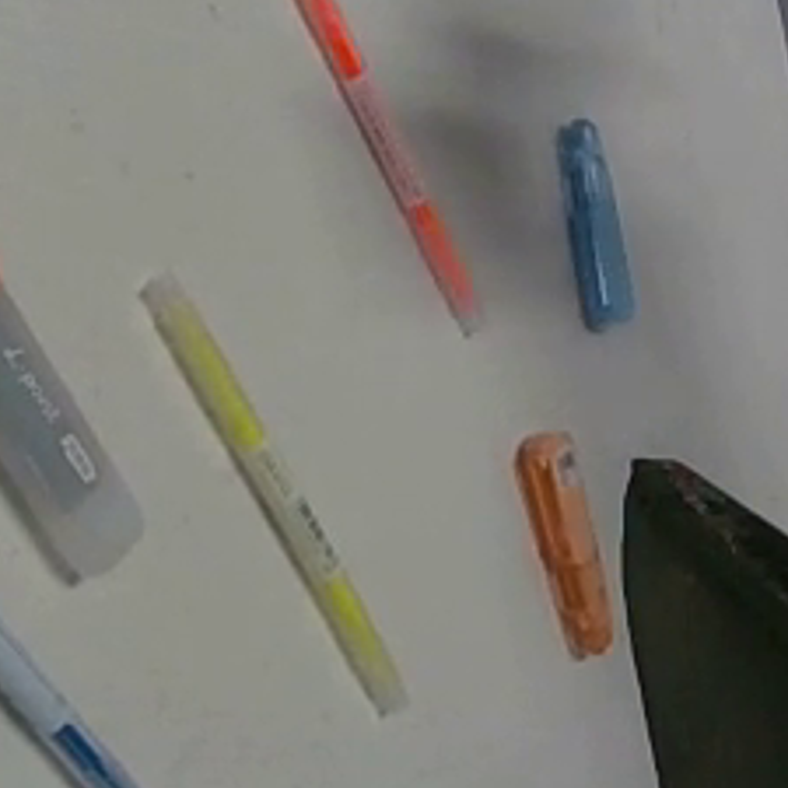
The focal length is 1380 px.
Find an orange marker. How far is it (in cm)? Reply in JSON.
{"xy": [551, 485], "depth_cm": 49.7}
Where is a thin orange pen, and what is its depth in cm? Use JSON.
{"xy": [334, 36], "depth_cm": 44.1}
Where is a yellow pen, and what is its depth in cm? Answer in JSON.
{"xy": [169, 302], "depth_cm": 36.5}
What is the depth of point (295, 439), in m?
0.402
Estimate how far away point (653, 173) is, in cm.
63.3
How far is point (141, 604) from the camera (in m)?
0.345
